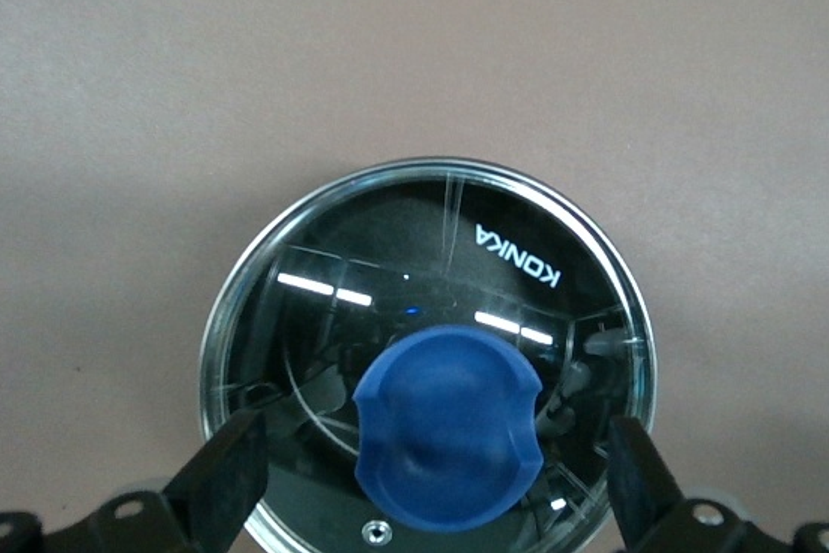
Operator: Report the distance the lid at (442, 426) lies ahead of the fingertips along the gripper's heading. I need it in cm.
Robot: 1.0cm
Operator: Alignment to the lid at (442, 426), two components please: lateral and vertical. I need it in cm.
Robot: 0.1cm to the right and 0.2cm up
